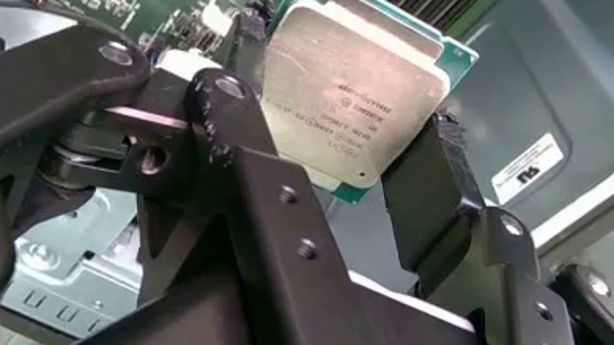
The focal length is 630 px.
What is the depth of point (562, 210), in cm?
19.7
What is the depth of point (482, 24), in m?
0.317
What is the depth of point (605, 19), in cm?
24.8
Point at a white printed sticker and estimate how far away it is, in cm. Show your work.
Pixel: (537, 161)
Edges: (497, 193), (556, 145)
Size in the image = sqrt((556 - 497)^2 + (193 - 145)^2) = 76 px
Physical size ≈ 2.9 cm
Depth = focal length * physical size / size in the image = 630 * 2.9 / 76 = 24.0 cm
